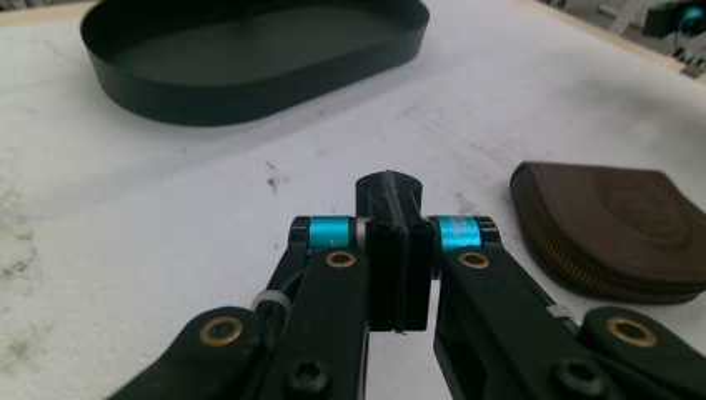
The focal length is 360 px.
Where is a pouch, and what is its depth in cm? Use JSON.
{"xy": [620, 225], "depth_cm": 18.8}
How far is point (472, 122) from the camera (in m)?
0.285
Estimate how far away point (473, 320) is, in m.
0.062
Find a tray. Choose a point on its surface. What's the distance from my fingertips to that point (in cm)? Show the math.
Where the fingertips would meet: at (383, 224), depth ≈ 11.4 cm
Tray: at (250, 92), depth ≈ 22.7 cm
Forward = object depth - fingertip depth = 22.7 - 11.4 = 11.3 cm
Right of the fingertips ≈ -7.4 cm
Down from the fingertips ≈ -7.5 cm
Straight-line distance = sqrt(forward^2 + right^2 + down^2) = sqrt(11.3^2 + (-7.4)^2 + (-7.5)^2) = 15.4 cm
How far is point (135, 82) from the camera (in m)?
0.209
